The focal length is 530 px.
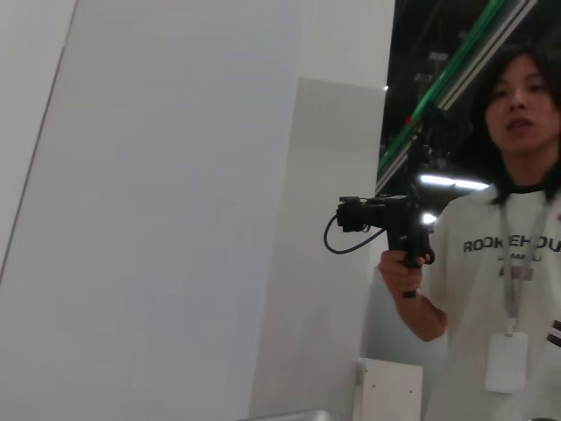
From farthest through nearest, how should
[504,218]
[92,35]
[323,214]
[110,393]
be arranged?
1. [323,214]
2. [504,218]
3. [92,35]
4. [110,393]

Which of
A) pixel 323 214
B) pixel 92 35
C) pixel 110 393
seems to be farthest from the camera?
pixel 323 214

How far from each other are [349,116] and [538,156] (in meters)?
0.89

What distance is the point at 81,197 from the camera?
2.655 feet

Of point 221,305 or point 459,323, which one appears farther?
point 459,323

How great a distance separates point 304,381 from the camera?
1.73 meters

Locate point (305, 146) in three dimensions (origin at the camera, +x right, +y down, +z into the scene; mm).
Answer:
(111, -241, 1914)

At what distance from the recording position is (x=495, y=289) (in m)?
1.10

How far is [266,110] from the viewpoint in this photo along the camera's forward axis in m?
0.90

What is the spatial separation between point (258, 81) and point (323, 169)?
1.01m

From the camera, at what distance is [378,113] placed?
76.63 inches

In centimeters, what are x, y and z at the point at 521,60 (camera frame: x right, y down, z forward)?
(51.9, -32.3, 113.7)

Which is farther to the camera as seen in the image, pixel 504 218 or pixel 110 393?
pixel 504 218

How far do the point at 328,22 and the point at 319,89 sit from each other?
0.28m

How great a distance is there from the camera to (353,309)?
1.79 m

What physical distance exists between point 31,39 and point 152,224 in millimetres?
316

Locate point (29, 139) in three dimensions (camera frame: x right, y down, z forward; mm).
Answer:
(-366, -109, 805)

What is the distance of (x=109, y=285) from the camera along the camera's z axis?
2.548ft

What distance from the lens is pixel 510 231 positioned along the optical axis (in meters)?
1.12

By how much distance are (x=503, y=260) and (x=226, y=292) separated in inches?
24.57

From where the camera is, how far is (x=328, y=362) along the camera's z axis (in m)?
1.75

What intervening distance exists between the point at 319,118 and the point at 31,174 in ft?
4.20

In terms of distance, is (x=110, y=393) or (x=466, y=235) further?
(x=466, y=235)
